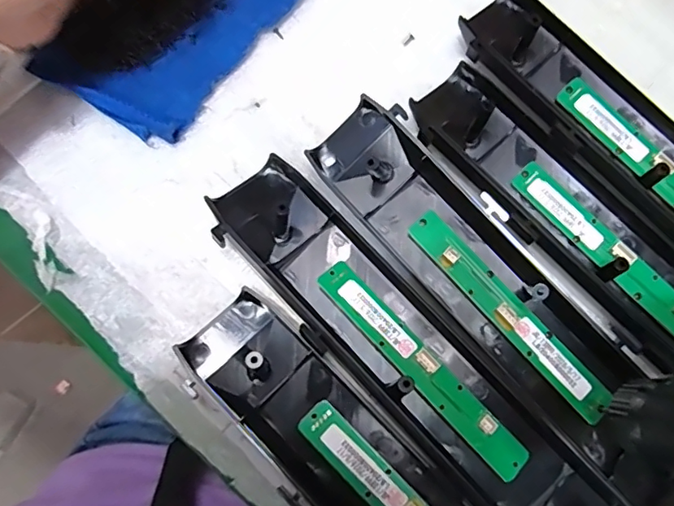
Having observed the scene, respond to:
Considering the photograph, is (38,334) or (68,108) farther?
(38,334)

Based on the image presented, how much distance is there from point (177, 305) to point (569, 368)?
0.685 ft

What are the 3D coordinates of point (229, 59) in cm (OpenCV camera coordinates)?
(-6.2, -11.5, 32.1)

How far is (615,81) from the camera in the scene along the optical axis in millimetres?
293

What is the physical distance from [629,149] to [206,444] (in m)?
0.281

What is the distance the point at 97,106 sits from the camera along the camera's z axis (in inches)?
12.43

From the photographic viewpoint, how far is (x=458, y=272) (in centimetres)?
27.2

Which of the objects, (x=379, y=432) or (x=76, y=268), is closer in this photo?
(x=379, y=432)

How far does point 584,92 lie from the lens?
0.940ft

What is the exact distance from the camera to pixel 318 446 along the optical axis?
0.259 metres

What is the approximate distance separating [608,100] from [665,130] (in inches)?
1.51

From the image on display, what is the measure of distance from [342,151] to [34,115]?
18.6 cm

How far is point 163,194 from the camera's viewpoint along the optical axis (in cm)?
30.7

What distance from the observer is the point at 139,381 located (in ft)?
0.960

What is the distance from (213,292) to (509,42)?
0.222m

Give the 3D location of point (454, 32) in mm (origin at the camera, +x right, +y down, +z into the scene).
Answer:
(72, -134, 310)

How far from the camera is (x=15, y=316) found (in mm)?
821

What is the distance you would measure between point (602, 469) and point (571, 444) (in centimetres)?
1.9

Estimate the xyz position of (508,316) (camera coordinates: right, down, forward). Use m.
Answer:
(0.090, 0.033, 0.262)

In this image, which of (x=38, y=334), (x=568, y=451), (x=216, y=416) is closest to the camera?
(x=568, y=451)

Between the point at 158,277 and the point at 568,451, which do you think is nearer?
the point at 568,451

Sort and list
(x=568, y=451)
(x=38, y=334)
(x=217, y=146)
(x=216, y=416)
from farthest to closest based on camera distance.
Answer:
(x=38, y=334) → (x=217, y=146) → (x=216, y=416) → (x=568, y=451)

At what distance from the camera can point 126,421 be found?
493 millimetres
